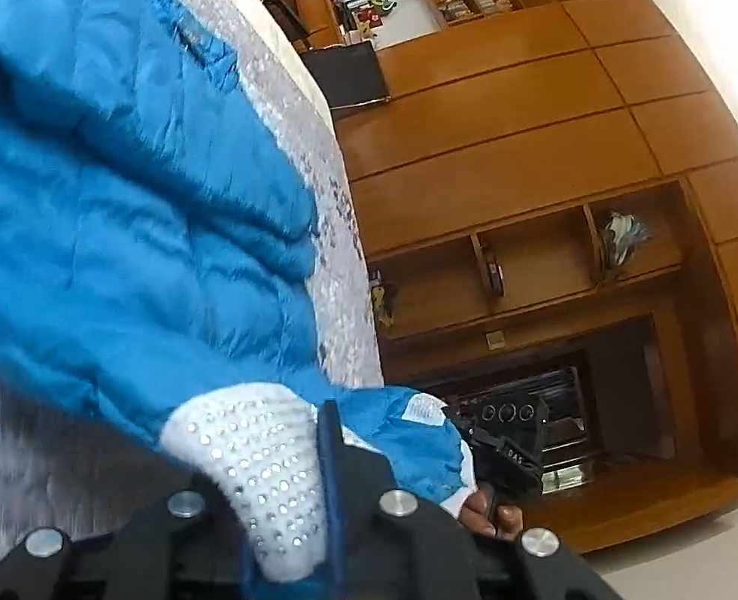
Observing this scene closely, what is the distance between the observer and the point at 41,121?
0.189 metres

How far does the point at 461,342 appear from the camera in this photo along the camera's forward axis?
7.646 ft

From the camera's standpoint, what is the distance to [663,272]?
1.869 m

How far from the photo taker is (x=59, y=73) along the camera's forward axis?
178 millimetres

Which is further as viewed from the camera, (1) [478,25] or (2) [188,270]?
(1) [478,25]

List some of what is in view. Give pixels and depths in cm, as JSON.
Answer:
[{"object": "bright blue puffy jacket", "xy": [107, 170], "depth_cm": 24.4}]

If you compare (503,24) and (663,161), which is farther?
(503,24)

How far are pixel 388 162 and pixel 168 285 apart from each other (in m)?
1.877

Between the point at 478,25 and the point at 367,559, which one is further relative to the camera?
the point at 478,25

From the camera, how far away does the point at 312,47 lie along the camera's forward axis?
91.71 inches

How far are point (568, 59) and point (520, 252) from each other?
0.990m

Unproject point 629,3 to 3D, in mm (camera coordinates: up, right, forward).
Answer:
(1571, 1504, 1836)

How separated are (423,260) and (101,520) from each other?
6.266ft

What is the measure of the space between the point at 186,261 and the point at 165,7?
11.26 inches

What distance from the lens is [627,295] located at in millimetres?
2123

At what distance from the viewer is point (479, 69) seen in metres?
2.004

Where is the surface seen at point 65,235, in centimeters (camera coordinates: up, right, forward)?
(3.5, -15.6, 20.1)

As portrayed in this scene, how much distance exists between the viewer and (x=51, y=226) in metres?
0.193
